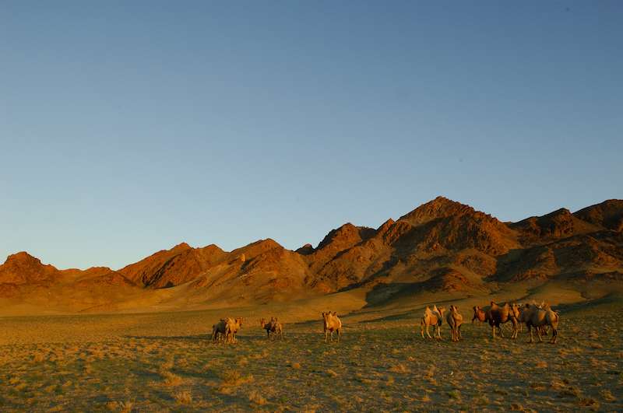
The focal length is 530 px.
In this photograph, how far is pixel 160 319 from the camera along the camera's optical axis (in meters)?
76.3

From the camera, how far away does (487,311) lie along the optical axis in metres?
30.4

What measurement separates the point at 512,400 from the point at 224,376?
31.0 ft

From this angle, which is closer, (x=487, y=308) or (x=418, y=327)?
(x=487, y=308)

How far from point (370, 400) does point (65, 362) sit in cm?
1619

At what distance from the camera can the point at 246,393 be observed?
16.4 meters

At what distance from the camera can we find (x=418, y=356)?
23.2 meters

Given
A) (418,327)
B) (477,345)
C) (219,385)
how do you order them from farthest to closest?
(418,327)
(477,345)
(219,385)

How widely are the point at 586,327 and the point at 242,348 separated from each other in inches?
874

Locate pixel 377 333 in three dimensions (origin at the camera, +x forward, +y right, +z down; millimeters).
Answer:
(38875, 4808, 9274)

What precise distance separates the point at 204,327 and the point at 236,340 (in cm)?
2277

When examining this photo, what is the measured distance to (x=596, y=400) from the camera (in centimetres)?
1381

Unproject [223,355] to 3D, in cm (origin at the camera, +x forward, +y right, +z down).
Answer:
(2636, -438, 741)

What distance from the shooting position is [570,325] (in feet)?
118

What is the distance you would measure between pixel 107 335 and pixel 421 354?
121ft

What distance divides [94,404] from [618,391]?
14.9m

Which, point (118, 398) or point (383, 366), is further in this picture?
point (383, 366)

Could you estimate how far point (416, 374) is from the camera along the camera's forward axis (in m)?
18.7

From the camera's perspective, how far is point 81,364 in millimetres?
23906

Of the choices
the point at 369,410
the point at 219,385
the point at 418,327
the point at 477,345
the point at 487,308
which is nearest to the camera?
the point at 369,410

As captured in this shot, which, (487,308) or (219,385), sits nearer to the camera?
(219,385)

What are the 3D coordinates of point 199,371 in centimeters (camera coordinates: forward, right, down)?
(2084, -438, 647)

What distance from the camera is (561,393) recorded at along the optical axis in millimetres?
14719
